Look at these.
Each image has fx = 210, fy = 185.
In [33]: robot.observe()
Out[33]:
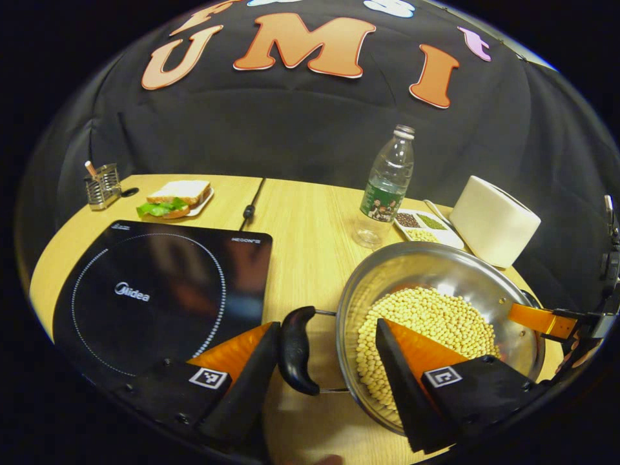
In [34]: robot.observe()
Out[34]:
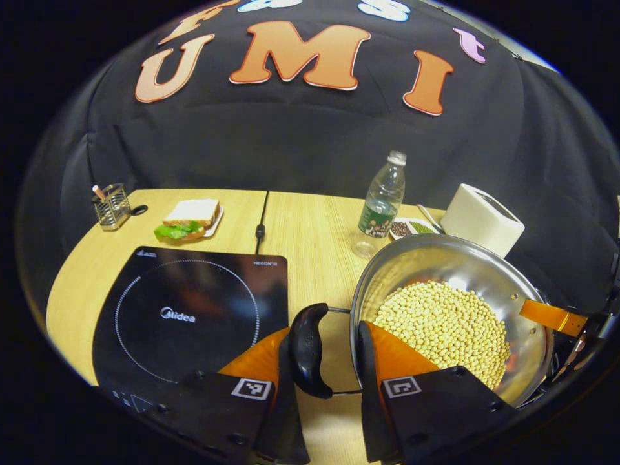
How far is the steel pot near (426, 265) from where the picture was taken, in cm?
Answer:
20.4 cm
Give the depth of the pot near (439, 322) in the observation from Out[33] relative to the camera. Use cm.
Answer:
19.8 cm
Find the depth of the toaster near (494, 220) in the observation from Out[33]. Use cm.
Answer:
29.4 cm
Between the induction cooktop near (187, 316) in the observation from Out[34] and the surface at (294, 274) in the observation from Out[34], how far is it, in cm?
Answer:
18.9 cm
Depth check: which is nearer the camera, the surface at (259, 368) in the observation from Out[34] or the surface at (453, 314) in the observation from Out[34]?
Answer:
the surface at (259, 368) in the observation from Out[34]
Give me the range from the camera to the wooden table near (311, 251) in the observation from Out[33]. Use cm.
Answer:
30.7 cm
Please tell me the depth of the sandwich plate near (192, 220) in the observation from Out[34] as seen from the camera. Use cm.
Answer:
36.6 cm
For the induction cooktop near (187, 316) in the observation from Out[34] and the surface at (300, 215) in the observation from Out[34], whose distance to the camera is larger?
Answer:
the surface at (300, 215) in the observation from Out[34]
